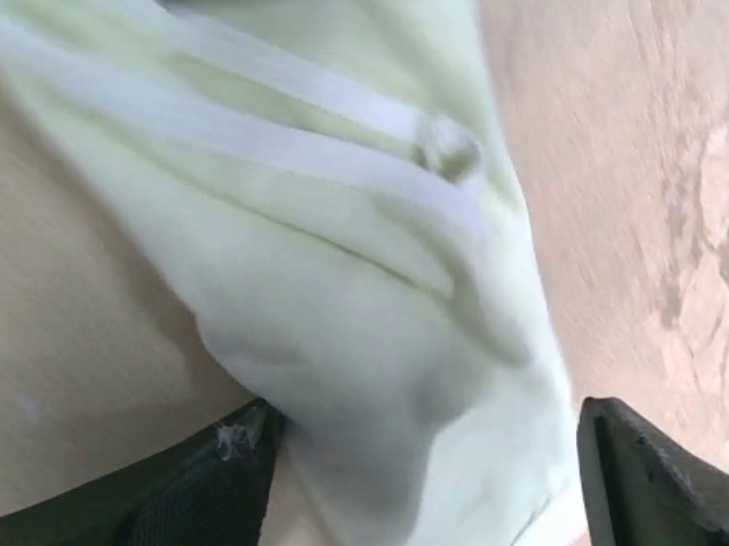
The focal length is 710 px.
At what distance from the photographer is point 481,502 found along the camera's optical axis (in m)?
0.179

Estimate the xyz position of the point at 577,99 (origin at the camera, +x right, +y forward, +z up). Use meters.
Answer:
(0.062, 0.200, 0.051)

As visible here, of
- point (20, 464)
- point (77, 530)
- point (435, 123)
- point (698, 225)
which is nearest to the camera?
point (77, 530)

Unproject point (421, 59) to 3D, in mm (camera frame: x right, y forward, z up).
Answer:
(13, 162, 48)

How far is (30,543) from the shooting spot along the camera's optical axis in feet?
0.257

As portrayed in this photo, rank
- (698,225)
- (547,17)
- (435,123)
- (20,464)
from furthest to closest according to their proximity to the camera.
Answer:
(698,225) > (547,17) > (435,123) > (20,464)

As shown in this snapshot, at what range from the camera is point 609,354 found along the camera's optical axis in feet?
0.713

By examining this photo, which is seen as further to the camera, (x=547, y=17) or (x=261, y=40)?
(x=547, y=17)

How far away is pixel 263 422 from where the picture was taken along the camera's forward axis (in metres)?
0.144

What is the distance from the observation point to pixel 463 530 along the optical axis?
177mm

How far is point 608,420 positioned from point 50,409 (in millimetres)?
104

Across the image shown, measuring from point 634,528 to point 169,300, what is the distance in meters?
0.097

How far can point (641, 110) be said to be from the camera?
0.216 m

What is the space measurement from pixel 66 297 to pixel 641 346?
0.566 ft

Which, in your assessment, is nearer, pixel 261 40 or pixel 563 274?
pixel 261 40

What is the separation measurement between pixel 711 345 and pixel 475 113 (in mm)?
147

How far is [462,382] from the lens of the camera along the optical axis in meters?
0.170

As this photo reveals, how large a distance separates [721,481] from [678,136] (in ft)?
0.535

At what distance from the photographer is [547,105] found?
19.4 centimetres

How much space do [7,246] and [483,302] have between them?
97mm

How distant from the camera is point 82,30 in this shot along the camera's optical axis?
129 millimetres

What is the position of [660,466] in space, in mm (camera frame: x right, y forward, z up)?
(47, 105, -31)
